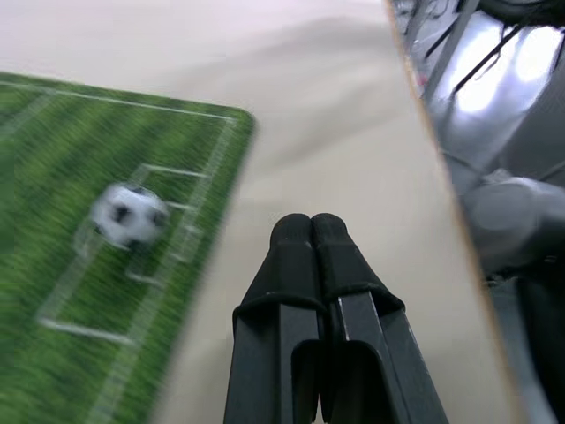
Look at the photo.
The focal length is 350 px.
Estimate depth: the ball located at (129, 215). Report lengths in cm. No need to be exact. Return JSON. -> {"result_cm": 13}
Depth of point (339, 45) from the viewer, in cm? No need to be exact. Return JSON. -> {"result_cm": 27}
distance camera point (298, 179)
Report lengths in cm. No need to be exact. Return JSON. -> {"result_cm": 16}
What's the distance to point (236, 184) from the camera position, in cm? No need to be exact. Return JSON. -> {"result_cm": 16}
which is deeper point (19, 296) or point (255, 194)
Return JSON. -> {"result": "point (255, 194)"}
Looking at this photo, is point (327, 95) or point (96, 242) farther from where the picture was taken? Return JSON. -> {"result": "point (327, 95)"}
